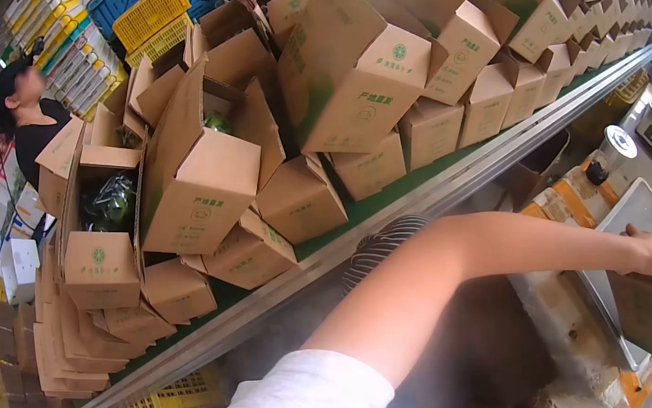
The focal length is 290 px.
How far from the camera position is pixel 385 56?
0.238m

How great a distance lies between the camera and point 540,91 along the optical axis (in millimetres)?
393

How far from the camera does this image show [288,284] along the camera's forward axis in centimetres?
44.6

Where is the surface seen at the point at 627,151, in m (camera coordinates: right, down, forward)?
(0.570, -0.118, 0.312)

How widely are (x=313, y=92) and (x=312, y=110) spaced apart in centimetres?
2.0

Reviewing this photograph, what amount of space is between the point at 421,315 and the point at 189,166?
22.1cm

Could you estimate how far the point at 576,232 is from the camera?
7.30 inches

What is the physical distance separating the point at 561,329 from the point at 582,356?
0.077m

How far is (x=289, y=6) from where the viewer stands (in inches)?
13.01

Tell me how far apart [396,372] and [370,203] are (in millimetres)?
324

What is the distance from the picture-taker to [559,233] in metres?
0.191

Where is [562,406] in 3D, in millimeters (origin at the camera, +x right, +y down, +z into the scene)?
(539, 487, 372)

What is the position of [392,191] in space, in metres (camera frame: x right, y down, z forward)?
(0.111, -0.021, 0.475)

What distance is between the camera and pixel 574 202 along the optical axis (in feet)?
1.420

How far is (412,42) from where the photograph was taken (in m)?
0.240

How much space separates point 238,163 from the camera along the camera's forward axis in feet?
0.873
